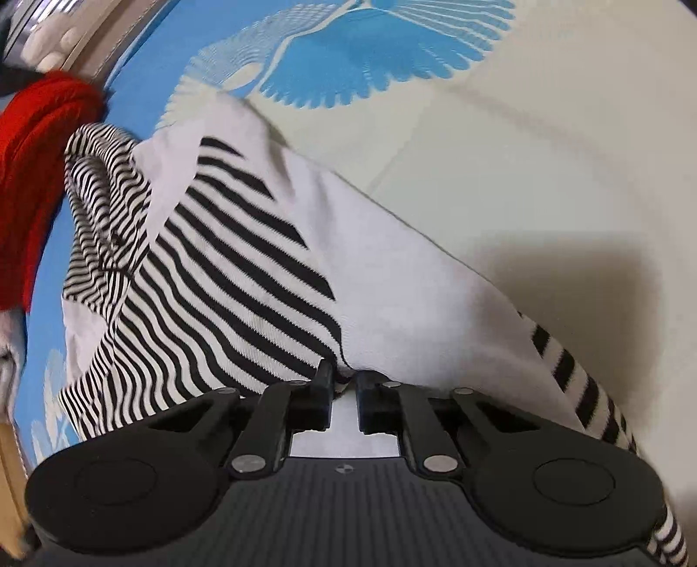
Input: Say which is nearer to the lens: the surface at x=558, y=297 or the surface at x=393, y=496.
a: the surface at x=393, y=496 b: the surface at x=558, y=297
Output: a
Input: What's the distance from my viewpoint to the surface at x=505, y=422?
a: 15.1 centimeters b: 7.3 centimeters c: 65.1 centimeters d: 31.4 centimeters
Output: b
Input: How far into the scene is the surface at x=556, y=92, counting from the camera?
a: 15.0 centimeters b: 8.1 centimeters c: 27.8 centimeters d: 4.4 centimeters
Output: a
